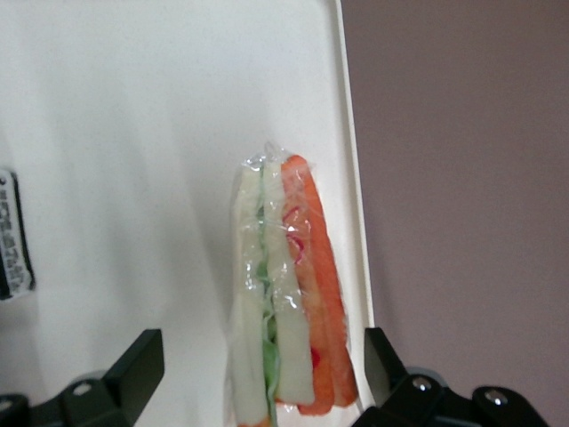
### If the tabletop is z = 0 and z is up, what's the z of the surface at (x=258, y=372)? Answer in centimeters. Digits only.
8.8

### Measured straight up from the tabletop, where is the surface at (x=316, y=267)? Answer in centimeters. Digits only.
6.6

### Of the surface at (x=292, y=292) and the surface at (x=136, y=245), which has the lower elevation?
surface at (x=136, y=245)

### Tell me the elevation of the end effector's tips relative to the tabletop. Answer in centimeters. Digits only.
6.4

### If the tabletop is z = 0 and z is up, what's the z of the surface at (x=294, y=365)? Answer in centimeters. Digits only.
8.8

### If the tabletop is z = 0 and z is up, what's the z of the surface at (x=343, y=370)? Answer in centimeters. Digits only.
8.3

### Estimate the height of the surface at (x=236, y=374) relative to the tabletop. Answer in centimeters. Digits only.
8.5

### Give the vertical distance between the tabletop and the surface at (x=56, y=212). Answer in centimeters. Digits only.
0.0

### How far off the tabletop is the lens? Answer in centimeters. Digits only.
22.1

